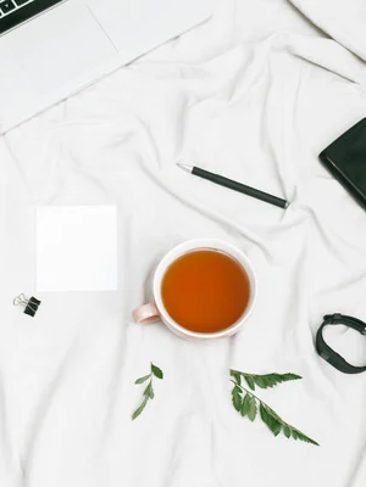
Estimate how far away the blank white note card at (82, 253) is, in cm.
74.7
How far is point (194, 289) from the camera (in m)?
0.67
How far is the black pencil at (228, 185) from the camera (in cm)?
75.5
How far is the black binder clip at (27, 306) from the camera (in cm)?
72.0
